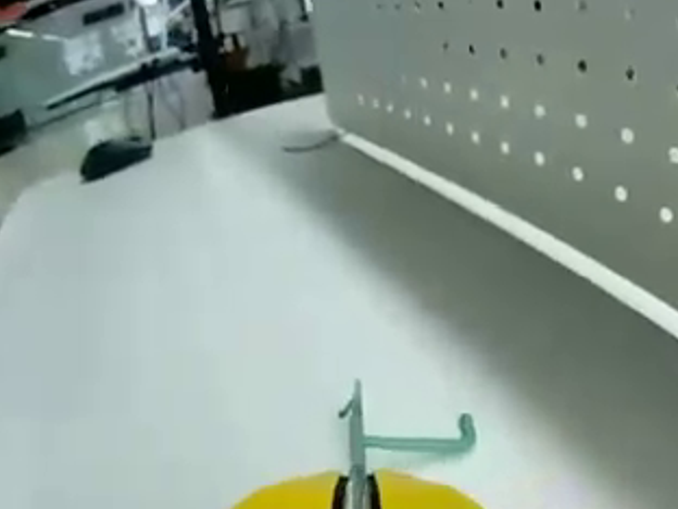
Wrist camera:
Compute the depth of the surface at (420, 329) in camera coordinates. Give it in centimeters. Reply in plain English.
The distance from the camera to the surface at (420, 329) is 19.2 cm.

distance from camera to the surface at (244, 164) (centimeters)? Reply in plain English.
The surface at (244, 164) sits 43.1 cm from the camera.

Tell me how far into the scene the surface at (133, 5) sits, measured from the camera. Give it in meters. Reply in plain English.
The surface at (133, 5) lies at roughly 4.472 m from the camera.

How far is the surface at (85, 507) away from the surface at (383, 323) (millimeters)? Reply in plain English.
The direct distance between the surface at (85, 507) and the surface at (383, 323) works out to 145 mm.

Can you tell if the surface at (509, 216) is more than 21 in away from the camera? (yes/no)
no

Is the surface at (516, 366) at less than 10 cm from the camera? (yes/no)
no

